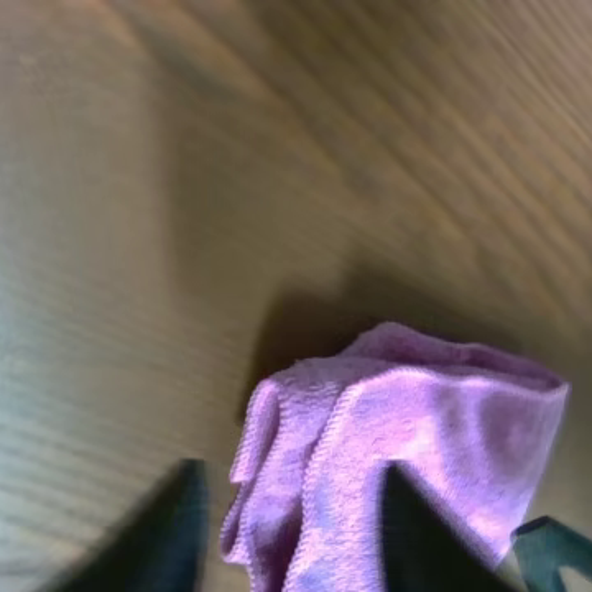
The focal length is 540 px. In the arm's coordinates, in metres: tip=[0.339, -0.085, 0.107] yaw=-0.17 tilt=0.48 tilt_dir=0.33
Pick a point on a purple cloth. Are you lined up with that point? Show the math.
Purple cloth: pixel (438, 405)
Going straight down, the gripper lands at: (154, 320)
Error right in the picture ≈ 0.098 m
Error up in the picture ≈ -0.032 m
Picture right, in the arm's axes = (cos(yaw), sin(yaw)) = (cos(-0.17), sin(-0.17)) = (0.986, -0.169)
Picture up, in the arm's axes = (-sin(yaw), cos(yaw)) = (0.169, 0.986)
Move = error right × picture right + error up × picture up = 0.098 × (0.986, -0.169) + (-0.032) × (0.169, 0.986) = (0.091, -0.048) m
Target = tip + move = (0.339, -0.085) + (0.091, -0.048) = (0.430, -0.133) m
Distance to move = √(0.091² + (-0.048)²) = 0.103 m
Lined up (within 0.02 m)? 0.103 ≥ 0.02, so no
